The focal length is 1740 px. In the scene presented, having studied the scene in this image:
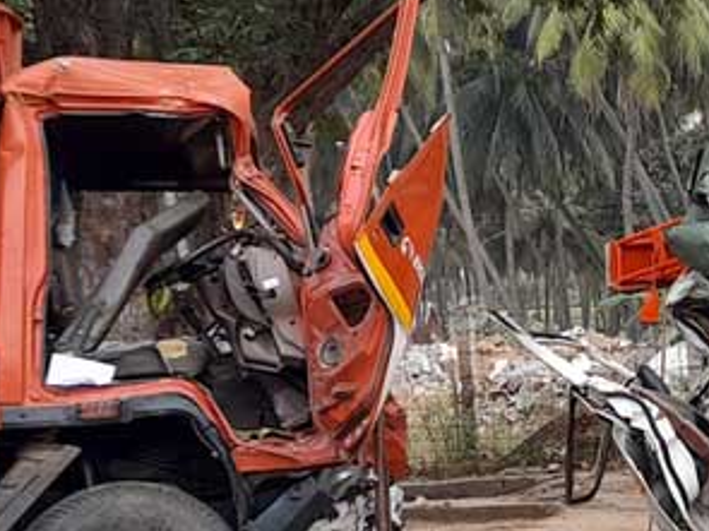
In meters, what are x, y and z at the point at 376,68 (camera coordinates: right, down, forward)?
(0.18, -1.61, 14.24)

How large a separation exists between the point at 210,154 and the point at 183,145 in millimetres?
127

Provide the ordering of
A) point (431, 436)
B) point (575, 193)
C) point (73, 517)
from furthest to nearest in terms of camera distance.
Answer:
point (575, 193), point (431, 436), point (73, 517)

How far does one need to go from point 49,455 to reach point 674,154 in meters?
37.0

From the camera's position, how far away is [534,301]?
62.1 metres

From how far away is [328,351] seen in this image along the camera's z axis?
7449mm

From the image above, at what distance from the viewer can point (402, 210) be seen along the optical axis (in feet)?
24.6

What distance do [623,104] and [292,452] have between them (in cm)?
3412

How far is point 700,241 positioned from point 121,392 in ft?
8.10

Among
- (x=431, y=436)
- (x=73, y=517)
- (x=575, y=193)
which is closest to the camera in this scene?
(x=73, y=517)

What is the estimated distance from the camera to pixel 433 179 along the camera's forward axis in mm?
7713

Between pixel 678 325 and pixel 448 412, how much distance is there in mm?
12210

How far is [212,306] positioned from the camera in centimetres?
780

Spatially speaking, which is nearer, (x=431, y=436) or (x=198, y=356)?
(x=198, y=356)

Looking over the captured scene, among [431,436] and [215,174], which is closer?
[215,174]

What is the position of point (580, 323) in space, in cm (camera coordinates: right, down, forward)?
(768, 196, 5885)

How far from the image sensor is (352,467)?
24.6 ft

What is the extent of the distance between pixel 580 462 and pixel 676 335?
9.63 meters

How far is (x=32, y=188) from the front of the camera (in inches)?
288

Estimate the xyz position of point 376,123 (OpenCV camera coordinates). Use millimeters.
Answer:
(94, -604, 7431)

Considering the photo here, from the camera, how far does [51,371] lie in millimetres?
7288

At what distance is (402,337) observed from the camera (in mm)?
7493

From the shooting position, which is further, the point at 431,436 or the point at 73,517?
the point at 431,436
